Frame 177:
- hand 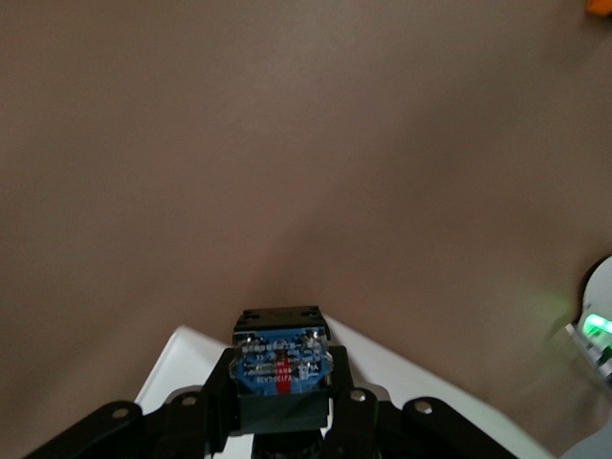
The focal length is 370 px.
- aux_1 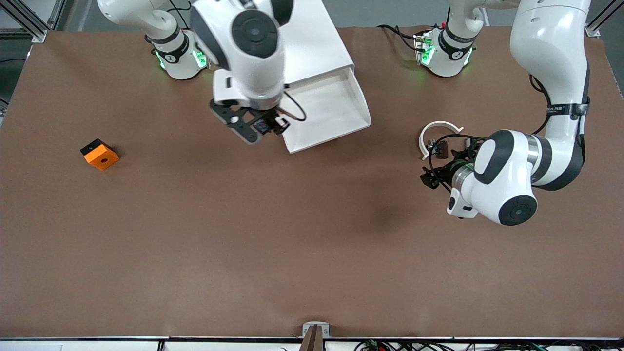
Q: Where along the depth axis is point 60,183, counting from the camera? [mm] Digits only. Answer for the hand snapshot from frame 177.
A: 437
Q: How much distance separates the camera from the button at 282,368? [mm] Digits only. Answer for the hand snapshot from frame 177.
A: 130
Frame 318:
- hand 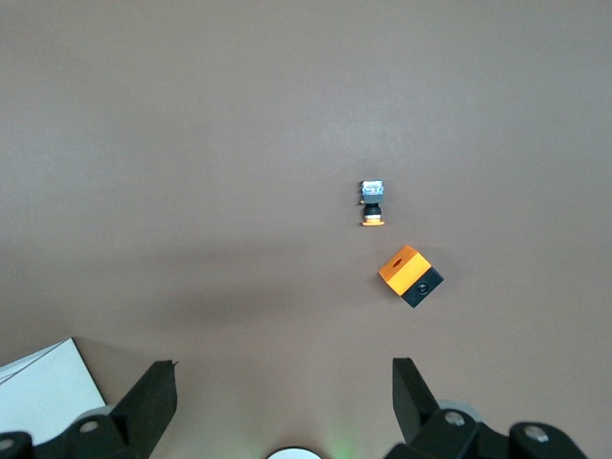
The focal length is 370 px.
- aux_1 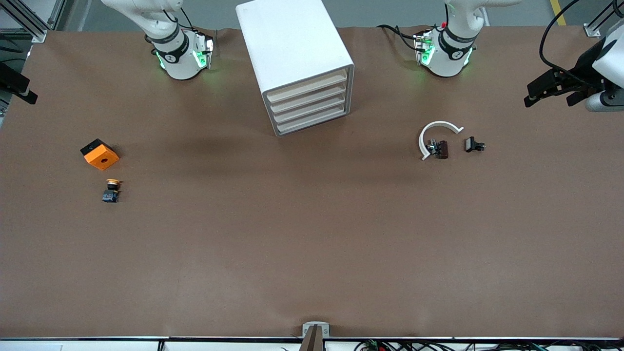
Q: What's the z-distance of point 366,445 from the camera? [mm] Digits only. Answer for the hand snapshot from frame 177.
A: 89
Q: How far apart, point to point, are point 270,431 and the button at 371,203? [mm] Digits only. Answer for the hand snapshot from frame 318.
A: 488
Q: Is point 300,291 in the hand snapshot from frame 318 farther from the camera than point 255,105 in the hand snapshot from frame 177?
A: yes
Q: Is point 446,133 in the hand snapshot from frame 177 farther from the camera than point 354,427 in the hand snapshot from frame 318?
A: no
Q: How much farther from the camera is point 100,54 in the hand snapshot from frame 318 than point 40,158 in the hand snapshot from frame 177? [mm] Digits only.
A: 192
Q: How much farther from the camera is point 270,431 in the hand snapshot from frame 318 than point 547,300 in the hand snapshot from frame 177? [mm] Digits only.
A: 122
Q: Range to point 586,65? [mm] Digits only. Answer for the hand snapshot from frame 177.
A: 549
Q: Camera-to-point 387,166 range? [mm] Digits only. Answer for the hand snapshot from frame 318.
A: 648
